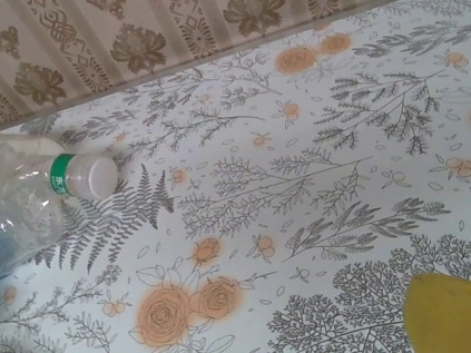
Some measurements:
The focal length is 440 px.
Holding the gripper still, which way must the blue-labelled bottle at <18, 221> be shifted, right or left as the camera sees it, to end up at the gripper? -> right
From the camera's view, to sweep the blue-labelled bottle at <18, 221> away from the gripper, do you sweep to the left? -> yes
